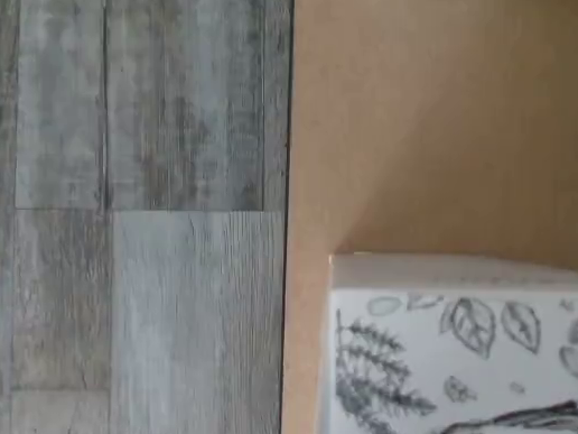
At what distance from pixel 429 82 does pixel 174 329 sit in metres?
0.188

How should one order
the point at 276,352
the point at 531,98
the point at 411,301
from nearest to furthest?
the point at 411,301
the point at 531,98
the point at 276,352

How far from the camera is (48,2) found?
14.84 inches

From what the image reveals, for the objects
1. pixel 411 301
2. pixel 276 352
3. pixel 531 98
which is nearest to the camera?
pixel 411 301

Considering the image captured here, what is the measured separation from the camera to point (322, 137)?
0.295 meters

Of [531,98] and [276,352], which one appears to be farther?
[276,352]

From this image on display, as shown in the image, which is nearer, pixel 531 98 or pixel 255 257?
pixel 531 98

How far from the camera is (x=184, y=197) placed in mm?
371

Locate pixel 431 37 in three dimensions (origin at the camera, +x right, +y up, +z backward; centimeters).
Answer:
(6.2, 7.8, -29.3)

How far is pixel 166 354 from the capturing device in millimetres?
369

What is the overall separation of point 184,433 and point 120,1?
0.237m

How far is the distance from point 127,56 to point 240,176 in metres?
0.090

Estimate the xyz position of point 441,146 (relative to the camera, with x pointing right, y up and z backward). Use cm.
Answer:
(6.6, 3.1, -29.1)

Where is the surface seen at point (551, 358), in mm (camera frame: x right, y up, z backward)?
(42, -23, -108)

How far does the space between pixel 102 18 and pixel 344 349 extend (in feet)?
1.031

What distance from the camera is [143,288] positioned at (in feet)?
1.216

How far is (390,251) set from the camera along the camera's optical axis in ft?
0.955

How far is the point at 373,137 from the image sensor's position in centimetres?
29.3

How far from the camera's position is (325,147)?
0.295 meters

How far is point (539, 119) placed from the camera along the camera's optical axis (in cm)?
29.0

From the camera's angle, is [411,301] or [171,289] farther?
[171,289]

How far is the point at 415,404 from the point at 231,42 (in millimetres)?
297

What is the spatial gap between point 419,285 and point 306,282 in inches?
6.90
